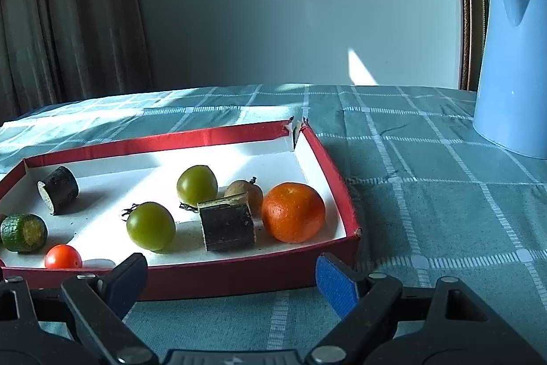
Going sideways from the left border of the picture to the green tomato at (151, 226), would the path cross the blue kettle's horizontal position?
Answer: no
If an object sitting exactly at the photo's centre swapped places with the blue kettle, which way would that object move, right or left?
Answer: right
If the image were rotated by four quarter turns, would the green tomato at (151, 226) sit on the left or right?
Answer: left
If this photo were printed as a transparency, would the red-walled tray at (116, 174) appear on the right or left when viewed face-up?
Answer: left
To set a sponge in the same half of the image as the part of the red-walled tray at (116, 174), should the robot put it in the right or left half?
Answer: left
